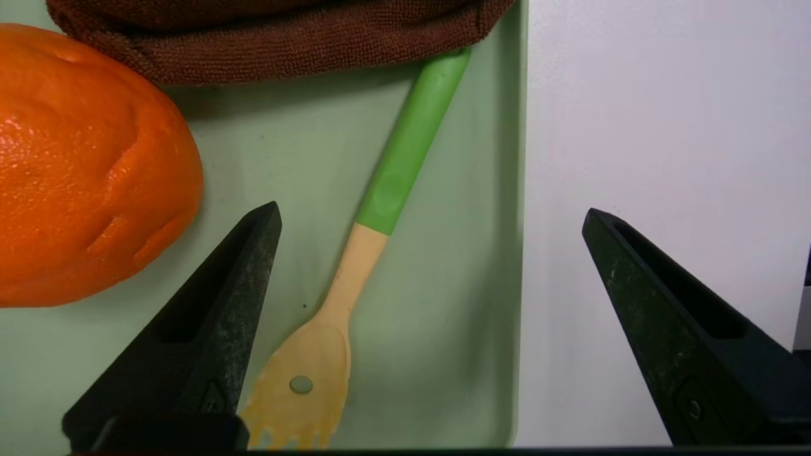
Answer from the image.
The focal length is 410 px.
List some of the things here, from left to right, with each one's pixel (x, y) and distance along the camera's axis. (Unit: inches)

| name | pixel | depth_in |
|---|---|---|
| orange fruit | [101, 171] | 3.8 |
| brown towel | [167, 42] | 4.5 |
| light green tray | [434, 327] | 6.9 |

